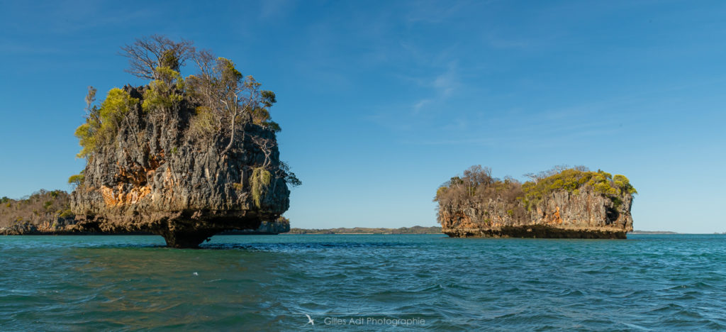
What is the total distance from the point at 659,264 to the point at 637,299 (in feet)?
37.8

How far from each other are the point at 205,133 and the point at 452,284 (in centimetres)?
1895

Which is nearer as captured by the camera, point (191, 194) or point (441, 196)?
point (191, 194)

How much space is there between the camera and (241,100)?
1072 inches

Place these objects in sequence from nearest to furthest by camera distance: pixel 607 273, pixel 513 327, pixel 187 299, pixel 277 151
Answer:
pixel 513 327 < pixel 187 299 < pixel 607 273 < pixel 277 151

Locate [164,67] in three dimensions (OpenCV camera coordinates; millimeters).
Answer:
(-13026, -6432, 26531)

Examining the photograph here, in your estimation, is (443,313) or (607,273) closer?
(443,313)

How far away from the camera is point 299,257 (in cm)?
2133

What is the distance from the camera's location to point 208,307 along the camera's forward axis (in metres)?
8.33

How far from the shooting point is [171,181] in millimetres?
24844

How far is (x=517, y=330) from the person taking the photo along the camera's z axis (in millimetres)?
7039

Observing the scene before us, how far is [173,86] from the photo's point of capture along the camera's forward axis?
2684 cm

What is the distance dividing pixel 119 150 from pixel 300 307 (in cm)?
2329

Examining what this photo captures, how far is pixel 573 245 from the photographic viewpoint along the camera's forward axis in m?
38.4

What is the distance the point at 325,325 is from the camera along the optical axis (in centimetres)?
722

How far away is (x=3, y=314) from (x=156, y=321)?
3.23 m

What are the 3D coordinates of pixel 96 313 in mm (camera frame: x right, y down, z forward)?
(-5143, 2835, 7805)

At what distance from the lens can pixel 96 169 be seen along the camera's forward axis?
27172mm

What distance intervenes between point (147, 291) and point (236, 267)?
569 cm

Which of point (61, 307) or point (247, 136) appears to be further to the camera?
point (247, 136)

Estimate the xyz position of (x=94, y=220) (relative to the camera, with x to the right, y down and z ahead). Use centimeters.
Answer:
(-1806, 370, 2727)

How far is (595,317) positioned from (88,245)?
125ft

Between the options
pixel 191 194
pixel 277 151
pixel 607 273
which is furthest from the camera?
pixel 277 151
